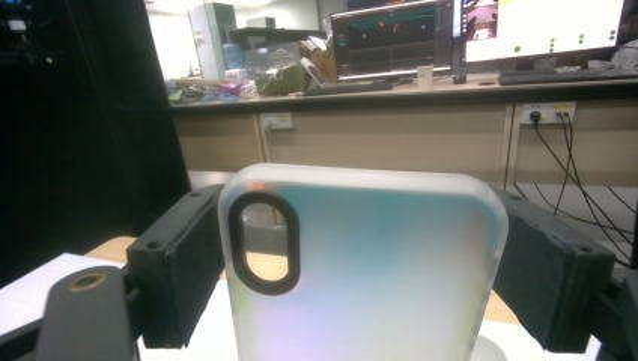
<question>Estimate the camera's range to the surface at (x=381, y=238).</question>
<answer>around 79 mm</answer>
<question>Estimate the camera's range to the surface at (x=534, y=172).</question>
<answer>around 1380 mm</answer>
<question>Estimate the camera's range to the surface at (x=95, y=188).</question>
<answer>around 1383 mm</answer>
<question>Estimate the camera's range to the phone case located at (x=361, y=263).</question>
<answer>around 82 mm</answer>
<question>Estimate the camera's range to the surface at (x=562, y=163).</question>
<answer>around 1315 mm</answer>
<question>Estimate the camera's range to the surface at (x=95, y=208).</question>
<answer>around 1389 mm</answer>
